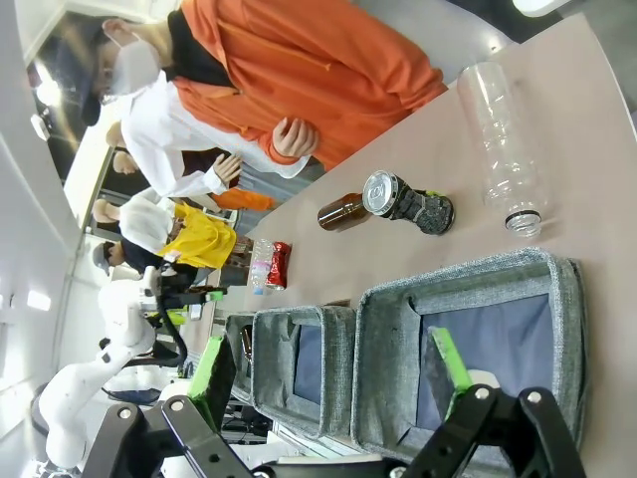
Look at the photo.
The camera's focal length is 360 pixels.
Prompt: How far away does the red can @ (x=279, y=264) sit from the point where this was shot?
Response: Approx. 96.1 cm

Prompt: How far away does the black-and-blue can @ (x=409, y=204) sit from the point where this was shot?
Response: Approx. 45.2 cm

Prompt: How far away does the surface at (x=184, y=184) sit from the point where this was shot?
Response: Approx. 125.1 cm

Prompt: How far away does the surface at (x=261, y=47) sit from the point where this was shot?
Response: Approx. 62.2 cm

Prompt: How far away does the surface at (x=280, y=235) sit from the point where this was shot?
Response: Approx. 108.3 cm

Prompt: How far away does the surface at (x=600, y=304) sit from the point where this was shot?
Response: Approx. 27.7 cm

